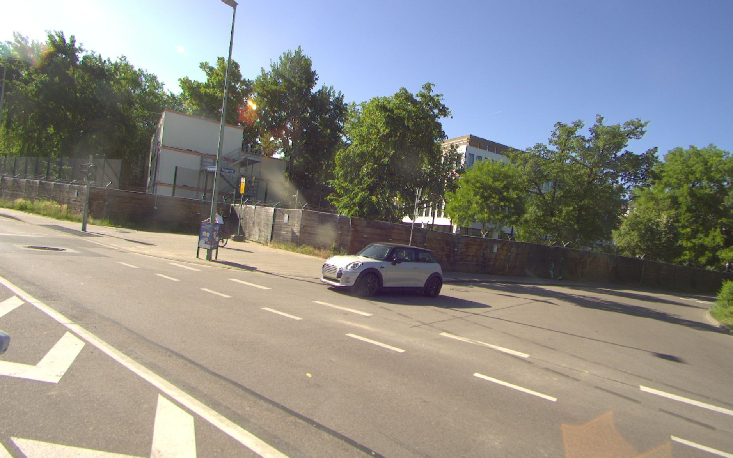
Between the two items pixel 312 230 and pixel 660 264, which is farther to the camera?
pixel 660 264

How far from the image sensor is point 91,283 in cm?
720

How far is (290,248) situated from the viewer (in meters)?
20.8

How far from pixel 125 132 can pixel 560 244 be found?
44.9 metres

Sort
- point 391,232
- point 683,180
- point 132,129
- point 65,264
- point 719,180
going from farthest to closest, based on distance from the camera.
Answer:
point 683,180 > point 719,180 > point 132,129 > point 391,232 > point 65,264

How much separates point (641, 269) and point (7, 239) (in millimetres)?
40285

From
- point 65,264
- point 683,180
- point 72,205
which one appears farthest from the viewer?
point 683,180

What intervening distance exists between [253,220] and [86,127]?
111 ft

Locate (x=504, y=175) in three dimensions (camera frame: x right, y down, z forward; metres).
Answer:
(9.15, -3.38, 25.39)

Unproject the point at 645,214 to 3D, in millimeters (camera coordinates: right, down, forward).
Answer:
(31546, -1538, 43245)

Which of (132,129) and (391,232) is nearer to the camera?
(391,232)

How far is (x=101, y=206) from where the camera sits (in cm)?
2319

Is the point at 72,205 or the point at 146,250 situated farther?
the point at 72,205

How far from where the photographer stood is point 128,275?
28.6 ft

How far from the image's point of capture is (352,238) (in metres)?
19.1

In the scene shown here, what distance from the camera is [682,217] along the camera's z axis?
48403 mm

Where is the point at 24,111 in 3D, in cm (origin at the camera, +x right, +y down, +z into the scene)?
(-2978, -985, 3414)

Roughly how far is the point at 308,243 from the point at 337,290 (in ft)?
33.0

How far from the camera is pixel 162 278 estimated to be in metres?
8.82

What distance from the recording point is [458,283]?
17282mm

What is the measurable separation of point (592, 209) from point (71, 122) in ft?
153

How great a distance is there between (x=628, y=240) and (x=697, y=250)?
36.2 feet

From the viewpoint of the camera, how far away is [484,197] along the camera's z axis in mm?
24808
